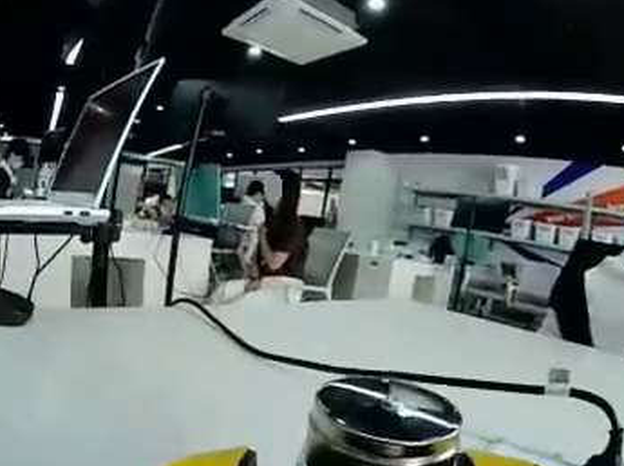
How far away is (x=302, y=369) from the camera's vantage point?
0.353 m

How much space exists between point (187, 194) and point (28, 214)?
132.2cm

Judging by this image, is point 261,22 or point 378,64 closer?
point 261,22

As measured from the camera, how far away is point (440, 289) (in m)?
3.767

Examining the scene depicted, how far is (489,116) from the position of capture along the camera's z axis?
4440 millimetres

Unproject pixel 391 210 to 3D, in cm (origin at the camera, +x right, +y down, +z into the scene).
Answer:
(114.4, -33.9, 547.2)

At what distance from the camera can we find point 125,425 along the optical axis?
198mm

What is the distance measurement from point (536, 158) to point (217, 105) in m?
4.452

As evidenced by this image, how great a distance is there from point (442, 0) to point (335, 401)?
3.295 metres

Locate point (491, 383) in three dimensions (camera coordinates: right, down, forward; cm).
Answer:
(12.5, 10.4, 23.2)

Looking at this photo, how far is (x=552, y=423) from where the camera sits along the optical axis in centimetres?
26.1

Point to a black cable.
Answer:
(505, 389)

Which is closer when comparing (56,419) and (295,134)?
(56,419)

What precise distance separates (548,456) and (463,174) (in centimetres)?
536.1

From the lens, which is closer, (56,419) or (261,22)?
(56,419)

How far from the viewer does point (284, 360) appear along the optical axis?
1.132 feet

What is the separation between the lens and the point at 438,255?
5.046 metres

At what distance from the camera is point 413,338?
542 millimetres
